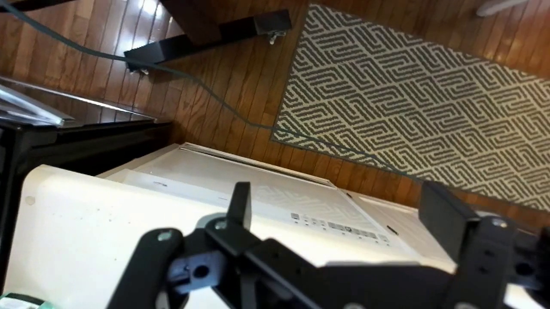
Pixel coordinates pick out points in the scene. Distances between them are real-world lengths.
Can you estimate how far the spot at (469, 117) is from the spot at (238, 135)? ~3.4 feet.
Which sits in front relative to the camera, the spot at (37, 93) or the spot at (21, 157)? The spot at (21, 157).
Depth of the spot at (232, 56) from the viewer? ~4.1 feet.
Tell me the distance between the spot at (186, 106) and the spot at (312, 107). ~1.7 feet.
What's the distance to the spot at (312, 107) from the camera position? ~4.3 feet.
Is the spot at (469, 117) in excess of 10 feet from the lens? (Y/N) N.
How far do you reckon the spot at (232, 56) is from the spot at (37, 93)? ~2.4 feet.
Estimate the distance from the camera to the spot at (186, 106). ~4.2 feet.
